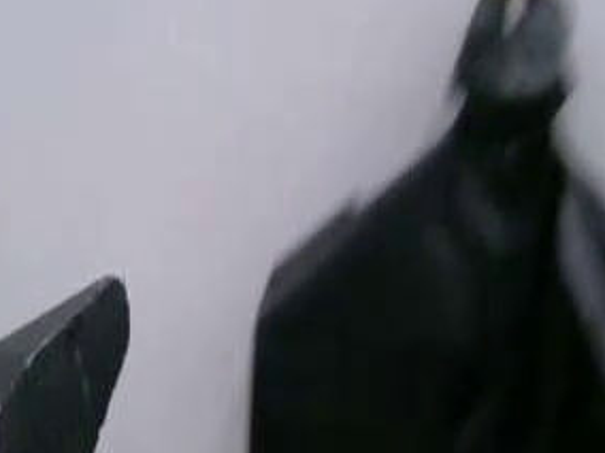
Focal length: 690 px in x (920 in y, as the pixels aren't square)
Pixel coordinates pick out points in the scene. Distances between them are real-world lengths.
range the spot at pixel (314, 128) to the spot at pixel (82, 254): 207 mm
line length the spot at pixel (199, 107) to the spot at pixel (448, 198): 201 mm
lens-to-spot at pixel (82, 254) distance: 567 mm
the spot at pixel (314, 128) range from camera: 507 mm
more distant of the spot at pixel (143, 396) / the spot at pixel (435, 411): The spot at pixel (143, 396)
